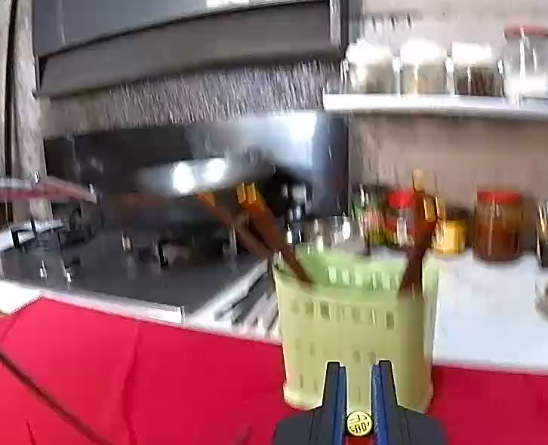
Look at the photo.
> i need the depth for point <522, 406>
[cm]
37.6 centimetres
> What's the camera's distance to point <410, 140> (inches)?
33.8 inches
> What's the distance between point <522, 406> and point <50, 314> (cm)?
66.9 centimetres
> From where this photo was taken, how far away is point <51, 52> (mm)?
1134 millimetres
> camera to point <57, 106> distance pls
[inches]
48.7 inches
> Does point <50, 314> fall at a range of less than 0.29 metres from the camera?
No
